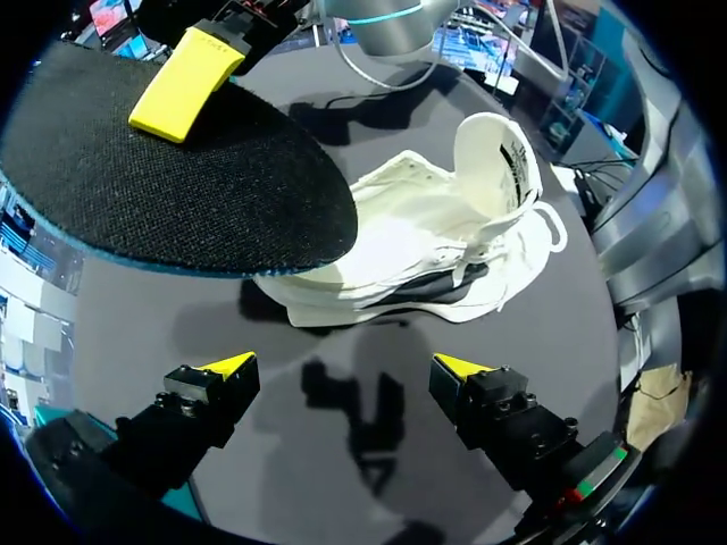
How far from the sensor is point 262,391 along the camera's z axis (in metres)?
0.197

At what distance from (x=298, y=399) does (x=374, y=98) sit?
47.7cm

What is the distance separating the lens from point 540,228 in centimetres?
18.4

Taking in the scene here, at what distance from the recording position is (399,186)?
161 millimetres

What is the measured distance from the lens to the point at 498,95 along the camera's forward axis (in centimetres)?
169.0

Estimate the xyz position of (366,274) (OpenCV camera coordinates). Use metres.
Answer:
(0.006, 0.001, 0.144)

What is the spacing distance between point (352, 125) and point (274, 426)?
40.7 centimetres

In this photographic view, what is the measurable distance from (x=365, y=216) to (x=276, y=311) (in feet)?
0.415

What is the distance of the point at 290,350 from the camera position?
21.2 cm

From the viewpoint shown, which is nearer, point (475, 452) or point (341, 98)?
point (475, 452)

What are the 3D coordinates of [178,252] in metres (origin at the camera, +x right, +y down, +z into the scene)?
(-0.041, -0.004, 0.044)

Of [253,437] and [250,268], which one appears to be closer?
[250,268]

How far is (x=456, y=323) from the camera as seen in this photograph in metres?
0.215

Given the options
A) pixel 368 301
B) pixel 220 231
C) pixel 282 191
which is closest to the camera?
pixel 220 231

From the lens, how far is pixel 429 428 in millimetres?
180

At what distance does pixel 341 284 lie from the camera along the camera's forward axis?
0.468 ft

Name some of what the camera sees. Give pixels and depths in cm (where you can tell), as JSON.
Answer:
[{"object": "shoe", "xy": [422, 240]}, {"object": "insole", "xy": [170, 193], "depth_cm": 4.6}]

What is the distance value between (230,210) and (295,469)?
0.766ft
